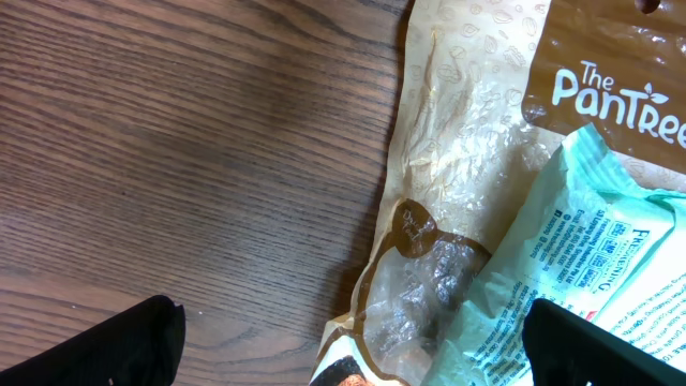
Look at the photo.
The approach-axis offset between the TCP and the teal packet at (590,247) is 0.7cm.
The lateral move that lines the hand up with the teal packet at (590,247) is 6.7cm right.
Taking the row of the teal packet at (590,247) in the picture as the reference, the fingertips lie below it.
